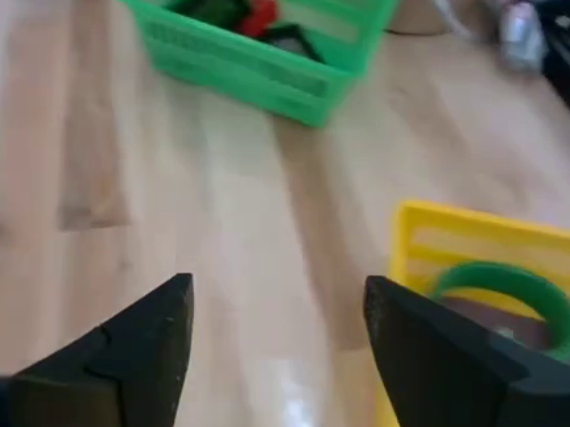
Quick one: depth of the spot at pixel (470,278)?
[A] 0.46 m
[B] 0.22 m
B
How far apart, point to point, are the spot at pixel (378,264) and the spot at pixel (358,107)?
[A] 0.07 m
[B] 0.04 m
[C] 0.12 m
[D] 0.02 m
C
Which sits further from the lens, the spot at pixel (127,170) or the spot at pixel (358,107)?
[A] the spot at pixel (127,170)
[B] the spot at pixel (358,107)
B
how about the spot at pixel (378,264), is it farther than 0.35 m from the camera
[A] Yes
[B] No
B
Which is nearer to the camera, would you say: the spot at pixel (306,373) or the spot at pixel (156,194)?
[A] the spot at pixel (156,194)
[B] the spot at pixel (306,373)
B
Tell me how far it is between the spot at pixel (264,52) and the spot at pixel (127,170).
[A] 0.05 m
[B] 0.10 m
B
What's the depth to the spot at pixel (264,52)?
[A] 0.24 m
[B] 0.15 m
A
